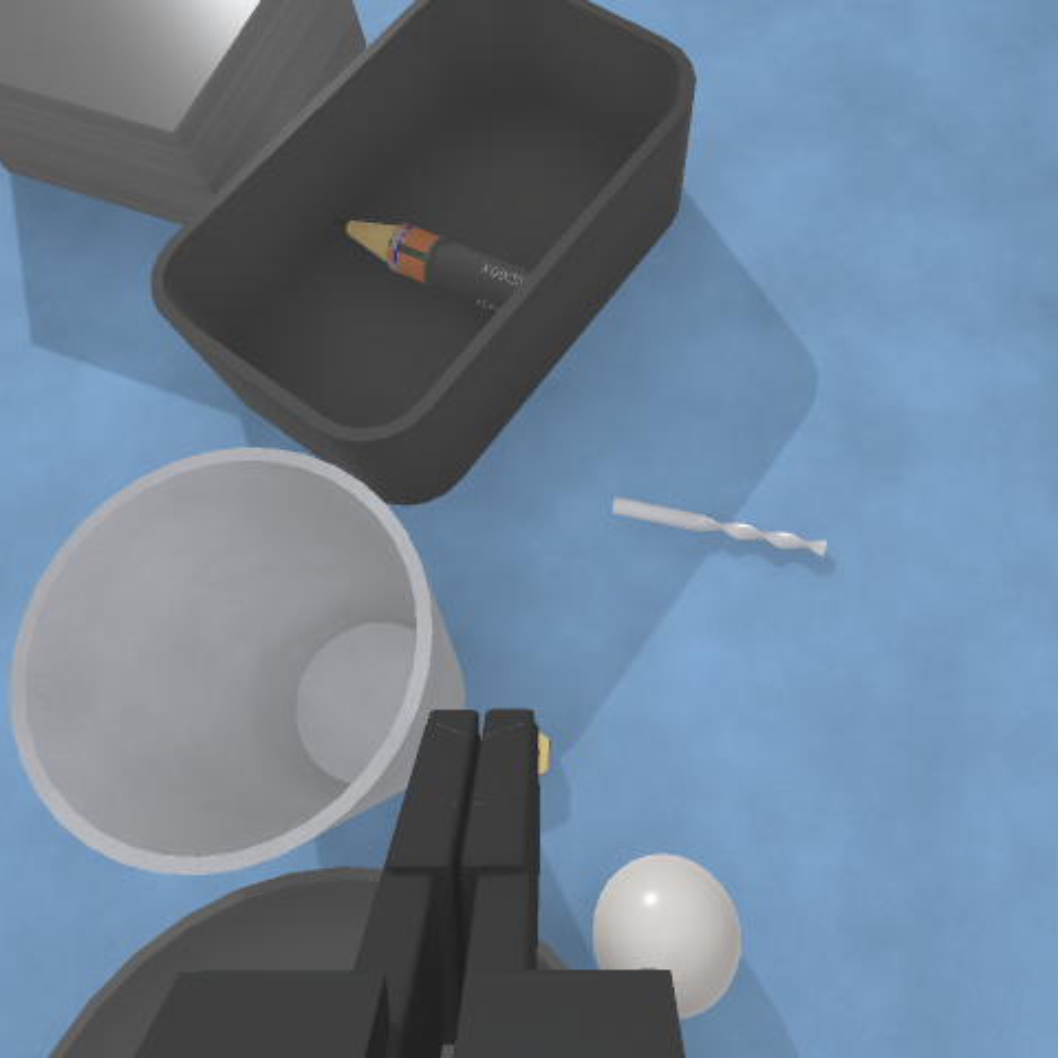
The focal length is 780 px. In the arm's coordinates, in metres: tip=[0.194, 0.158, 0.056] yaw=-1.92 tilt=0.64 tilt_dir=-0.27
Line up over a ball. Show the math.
Ball: pixel (671, 929)
Going straight down, the gripper lands at: (552, 787)
Error right in the image ≈ 0.033 m
Error up in the image ≈ -0.034 m
Image right, in the arm's axes = (cos(yaw), sin(yaw)) = (cos(-1.92), sin(-1.92)) = (-0.342, -0.940)
Image up, in the arm's axes = (-sin(yaw), cos(yaw)) = (0.940, -0.342)
Move = error right × image right + error up × image up = 0.033 × (-0.342, -0.940) + (-0.034) × (0.940, -0.342) = (-0.043, -0.019) m
New position = tip + move = (0.194, 0.158) + (-0.043, -0.019) = (0.151, 0.139) m
Length of the move = √((-0.043)² + (-0.019)²) = 0.047 m
Lined up to begin with (within 0.02 m)? 0.047 ≥ 0.02, so no
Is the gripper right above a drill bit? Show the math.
Drill bit: pixel (713, 525)
Going straight down, the gripper lands at: (552, 787)
Error right in the image ≈ 0.055 m
Error up in the image ≈ 0.084 m
Image right, in the arm's axes = (cos(yaw), sin(yaw)) = (cos(-1.92), sin(-1.92)) = (-0.342, -0.940)
Image up, in the arm's axes = (-sin(yaw), cos(yaw)) = (0.940, -0.342)
Move = error right × image right + error up × image up = 0.055 × (-0.342, -0.940) + 0.084 × (0.940, -0.342) = (0.060, -0.080) m
New position = tip + move = (0.194, 0.158) + (0.060, -0.080) = (0.254, 0.078) m
Length of the move = √(0.060² + (-0.080)²) = 0.100 m
Lined up (within 0.02 m)? 0.100 ≥ 0.02, so no
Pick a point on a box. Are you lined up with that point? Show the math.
Box: pixel (131, 87)
Going straight down, the gripper lands at: (552, 787)
Error right in the image ≈ -0.145 m
Error up in the image ≈ 0.230 m
Image right, in the arm's axes = (cos(yaw), sin(yaw)) = (cos(-1.92), sin(-1.92)) = (-0.342, -0.940)
Image up, in the arm's axes = (-sin(yaw), cos(yaw)) = (0.940, -0.342)
Move = error right × image right + error up × image up = -0.145 × (-0.342, -0.940) + 0.230 × (0.940, -0.342) = (0.266, 0.058) m
New position = tip + move = (0.194, 0.158) + (0.266, 0.058) = (0.460, 0.216) m
Length of the move = √(0.266² + 0.058²) = 0.272 m
Lined up (within 0.02 m)? 0.272 ≥ 0.02, so no
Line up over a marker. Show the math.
Marker: pixel (439, 263)
Going straight down, the gripper lands at: (552, 787)
Error right in the image ≈ -0.041 m
Error up in the image ≈ 0.182 m
Image right, in the arm's axes = (cos(yaw), sin(yaw)) = (cos(-1.92), sin(-1.92)) = (-0.342, -0.940)
Image up, in the arm's axes = (-sin(yaw), cos(yaw)) = (0.940, -0.342)
Move = error right × image right + error up × image up = -0.041 × (-0.342, -0.940) + 0.182 × (0.940, -0.342) = (0.185, -0.024) m
New position = tip + move = (0.194, 0.158) + (0.185, -0.024) = (0.379, 0.134) m
Length of the move = √(0.185² + (-0.024)²) = 0.187 m
Lined up to begin with (within 0.02 m)? 0.187 ≥ 0.02, so no
